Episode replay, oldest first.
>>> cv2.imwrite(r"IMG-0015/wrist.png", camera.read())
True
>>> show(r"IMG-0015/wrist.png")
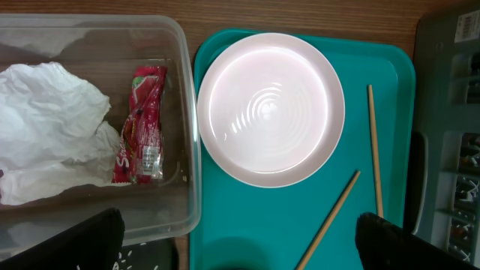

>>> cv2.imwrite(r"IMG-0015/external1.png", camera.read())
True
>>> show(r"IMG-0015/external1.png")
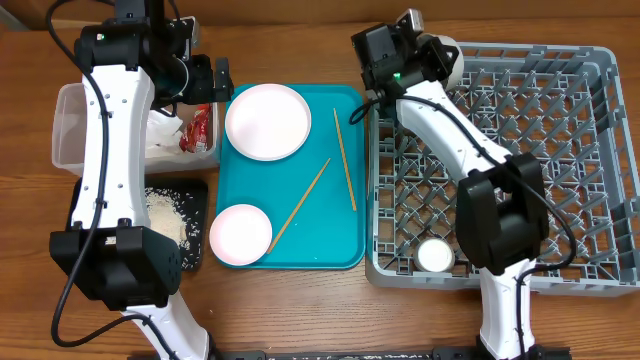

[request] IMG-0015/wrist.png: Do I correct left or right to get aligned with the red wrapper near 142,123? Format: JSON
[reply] {"estimate": "left"}
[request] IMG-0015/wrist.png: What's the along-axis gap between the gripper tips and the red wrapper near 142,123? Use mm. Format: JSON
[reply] {"estimate_mm": 174}
